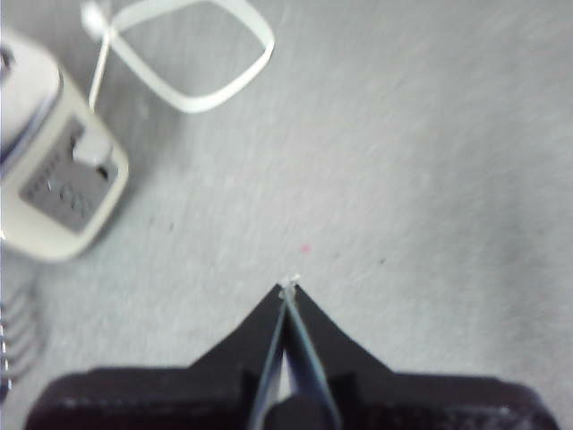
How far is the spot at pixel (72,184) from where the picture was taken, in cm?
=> 37.0 cm.
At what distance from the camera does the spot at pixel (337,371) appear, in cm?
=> 7.8 cm.
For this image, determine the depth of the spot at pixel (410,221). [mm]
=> 478 mm.
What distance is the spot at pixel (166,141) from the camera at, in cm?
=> 50.7 cm.
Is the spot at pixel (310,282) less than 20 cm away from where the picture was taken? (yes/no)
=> No.
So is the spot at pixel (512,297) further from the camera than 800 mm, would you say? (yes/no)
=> No.
